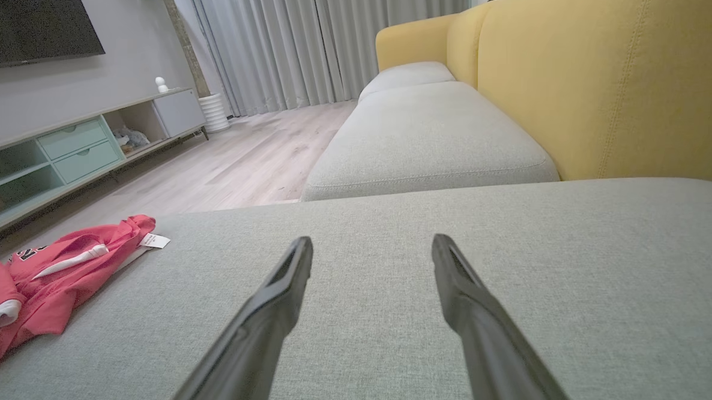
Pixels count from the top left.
Is the distance from the camera to the low sideboard at 72,156 greater than the distance to the surface at 313,89? (yes/no) -> No
I'd like to know which is nearer the camera: the surface at 84,216 or the surface at 186,96. -> The surface at 84,216
Say how much deeper the surface at 75,196 sits than the surface at 526,309. -> Around 193 cm
the surface at 433,342 further than 30 cm from cam
(yes/no) -> No
How far away does the surface at 534,180 sit from the point where this was shot? -> Around 57 cm
